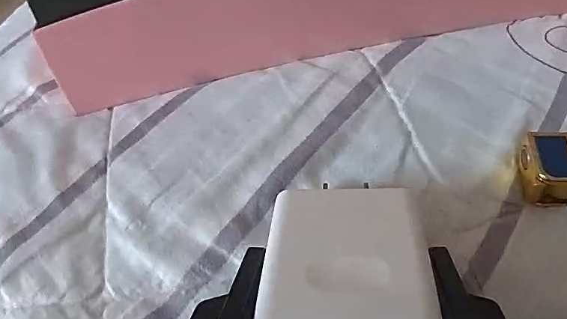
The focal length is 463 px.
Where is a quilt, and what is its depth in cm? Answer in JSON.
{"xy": [55, 189], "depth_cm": 14.2}
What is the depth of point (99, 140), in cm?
15.8
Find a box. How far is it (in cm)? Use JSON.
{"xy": [339, 2], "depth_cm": 17.0}
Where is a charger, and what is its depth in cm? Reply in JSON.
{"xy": [343, 287], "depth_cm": 9.2}
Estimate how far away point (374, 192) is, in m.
0.119
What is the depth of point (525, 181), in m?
0.138
